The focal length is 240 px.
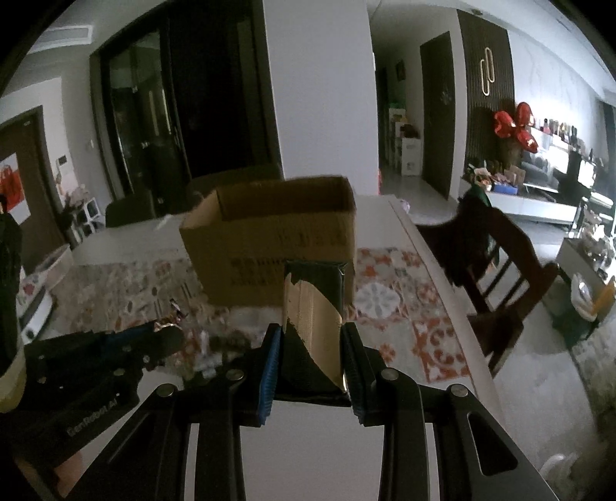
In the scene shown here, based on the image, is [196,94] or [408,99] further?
[408,99]

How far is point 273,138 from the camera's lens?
1.264 metres

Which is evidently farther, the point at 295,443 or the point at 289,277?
the point at 295,443

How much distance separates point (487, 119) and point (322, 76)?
1.817 m

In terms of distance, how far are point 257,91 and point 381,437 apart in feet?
5.601

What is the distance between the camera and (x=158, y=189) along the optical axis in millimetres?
1598

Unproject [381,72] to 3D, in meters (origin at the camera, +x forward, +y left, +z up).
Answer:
(3.112, -1.259, 3.490)

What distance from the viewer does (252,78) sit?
1153 millimetres

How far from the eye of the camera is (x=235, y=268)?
1.020 ft

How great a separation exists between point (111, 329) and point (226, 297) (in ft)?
0.886

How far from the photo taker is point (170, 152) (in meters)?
1.411

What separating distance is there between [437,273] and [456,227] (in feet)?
0.916

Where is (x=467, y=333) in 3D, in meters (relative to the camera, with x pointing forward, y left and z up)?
(0.273, -0.218, -0.095)

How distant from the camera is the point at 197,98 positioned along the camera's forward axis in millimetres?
1222

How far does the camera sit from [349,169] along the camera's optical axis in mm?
1377

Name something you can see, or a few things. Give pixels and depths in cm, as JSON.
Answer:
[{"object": "black-and-gold snack packet", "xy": [313, 308], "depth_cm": 11.9}]

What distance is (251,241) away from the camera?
0.282 m

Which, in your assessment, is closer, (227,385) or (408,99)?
(227,385)
